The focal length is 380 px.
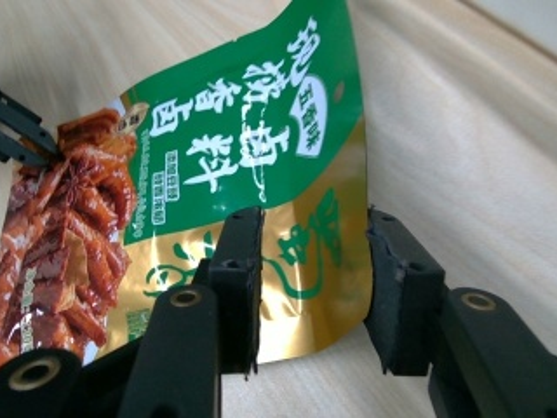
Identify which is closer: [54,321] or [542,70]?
[542,70]

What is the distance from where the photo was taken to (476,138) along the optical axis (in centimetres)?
14.4

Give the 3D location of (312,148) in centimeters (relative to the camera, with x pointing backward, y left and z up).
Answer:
(-15.9, -1.4, 2.5)

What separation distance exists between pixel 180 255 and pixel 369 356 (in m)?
0.087

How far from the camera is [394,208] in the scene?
0.146 metres

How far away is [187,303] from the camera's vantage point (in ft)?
0.222

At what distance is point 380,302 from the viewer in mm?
84

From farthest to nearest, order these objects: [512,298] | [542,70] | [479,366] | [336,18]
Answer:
[336,18]
[542,70]
[512,298]
[479,366]

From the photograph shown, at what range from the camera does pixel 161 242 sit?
0.551 ft

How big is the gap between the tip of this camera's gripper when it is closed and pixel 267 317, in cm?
4.9

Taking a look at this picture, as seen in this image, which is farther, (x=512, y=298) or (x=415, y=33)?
(x=415, y=33)

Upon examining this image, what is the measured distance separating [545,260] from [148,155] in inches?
6.74

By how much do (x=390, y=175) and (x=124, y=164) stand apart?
13.2 cm

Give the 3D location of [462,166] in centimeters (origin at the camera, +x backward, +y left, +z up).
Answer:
(-14.3, -6.9, 1.6)

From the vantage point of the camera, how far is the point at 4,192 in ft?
0.799

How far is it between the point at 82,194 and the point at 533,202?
0.202m

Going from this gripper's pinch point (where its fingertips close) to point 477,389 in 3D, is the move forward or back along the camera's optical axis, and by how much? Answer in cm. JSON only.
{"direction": "back", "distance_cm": 5.8}

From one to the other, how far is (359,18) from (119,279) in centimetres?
16.9

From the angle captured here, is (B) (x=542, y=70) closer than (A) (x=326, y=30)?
Yes

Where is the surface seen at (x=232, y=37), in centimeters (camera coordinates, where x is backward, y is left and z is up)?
(-21.6, 2.7, 9.8)

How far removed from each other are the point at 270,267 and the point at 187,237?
41mm

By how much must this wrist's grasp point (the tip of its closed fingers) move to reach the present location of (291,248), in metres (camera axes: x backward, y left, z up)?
(-0.038, 0.001, -0.009)

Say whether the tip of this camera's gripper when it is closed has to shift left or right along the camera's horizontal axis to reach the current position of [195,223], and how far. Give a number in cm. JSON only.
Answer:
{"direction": "left", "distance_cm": 4.3}

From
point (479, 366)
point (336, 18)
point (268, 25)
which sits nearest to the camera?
point (479, 366)

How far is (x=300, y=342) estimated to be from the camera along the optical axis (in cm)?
13.7

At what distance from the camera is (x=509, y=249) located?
12.8 centimetres

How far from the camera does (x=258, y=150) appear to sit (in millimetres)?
171
